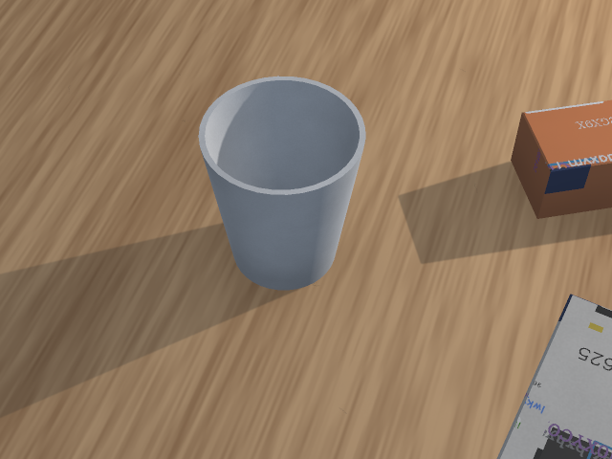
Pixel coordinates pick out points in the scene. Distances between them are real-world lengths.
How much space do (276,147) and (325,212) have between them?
0.069 m

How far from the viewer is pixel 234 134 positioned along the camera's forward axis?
51.7 cm

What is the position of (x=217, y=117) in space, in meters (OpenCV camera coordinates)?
(-0.044, -0.056, 0.499)

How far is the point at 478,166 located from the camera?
594mm

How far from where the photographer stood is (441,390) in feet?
1.631

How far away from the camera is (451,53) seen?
65.9 cm

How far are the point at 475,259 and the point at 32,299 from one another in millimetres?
239

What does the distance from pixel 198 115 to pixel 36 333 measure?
177 millimetres

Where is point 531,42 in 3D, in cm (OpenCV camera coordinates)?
(15.0, -12.4, 66.6)

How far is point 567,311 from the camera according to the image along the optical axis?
280mm

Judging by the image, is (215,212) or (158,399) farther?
(215,212)

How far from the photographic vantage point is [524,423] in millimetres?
257

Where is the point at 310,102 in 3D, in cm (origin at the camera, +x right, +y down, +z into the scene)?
(0.2, -6.5, 51.4)

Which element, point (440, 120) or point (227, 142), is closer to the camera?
point (227, 142)

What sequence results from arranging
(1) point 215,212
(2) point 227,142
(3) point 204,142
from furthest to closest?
1. (1) point 215,212
2. (2) point 227,142
3. (3) point 204,142

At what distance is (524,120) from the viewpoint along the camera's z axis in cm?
56.4

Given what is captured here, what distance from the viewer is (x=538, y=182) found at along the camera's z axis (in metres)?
0.556

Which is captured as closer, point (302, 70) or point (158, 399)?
point (158, 399)

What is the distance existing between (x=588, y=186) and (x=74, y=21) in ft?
1.169

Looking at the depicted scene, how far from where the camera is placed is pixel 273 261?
511 mm

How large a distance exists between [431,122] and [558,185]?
0.101 m

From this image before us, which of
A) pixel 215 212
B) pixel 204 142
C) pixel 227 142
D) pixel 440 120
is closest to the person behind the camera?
pixel 204 142

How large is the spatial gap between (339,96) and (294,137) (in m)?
0.043
